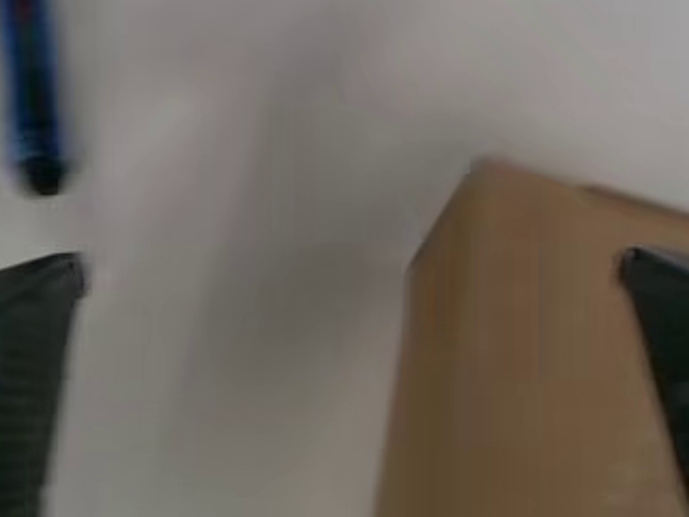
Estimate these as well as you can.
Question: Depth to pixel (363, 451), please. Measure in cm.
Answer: 21.4 cm or so.

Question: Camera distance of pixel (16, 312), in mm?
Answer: Close to 77 mm.

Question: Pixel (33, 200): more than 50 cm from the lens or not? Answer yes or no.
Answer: no

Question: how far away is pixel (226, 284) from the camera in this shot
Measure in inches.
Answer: That's 9.2 in.

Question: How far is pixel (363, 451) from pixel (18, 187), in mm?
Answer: Roughly 121 mm.

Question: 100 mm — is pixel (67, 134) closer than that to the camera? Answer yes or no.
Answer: no

